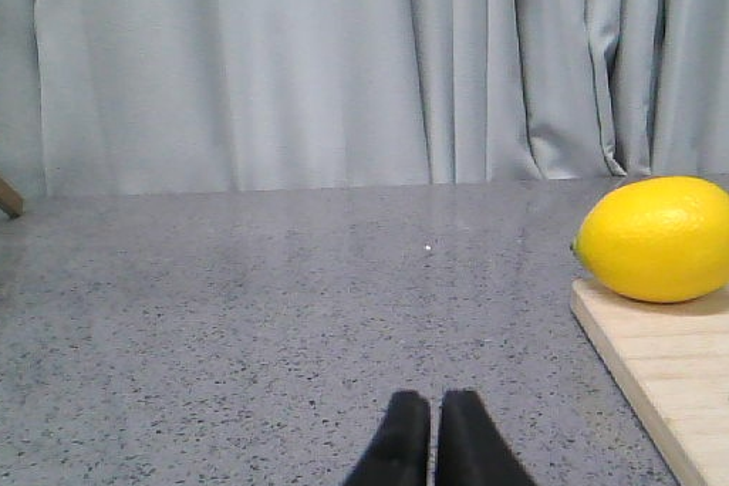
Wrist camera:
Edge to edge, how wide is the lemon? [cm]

7.5 cm.

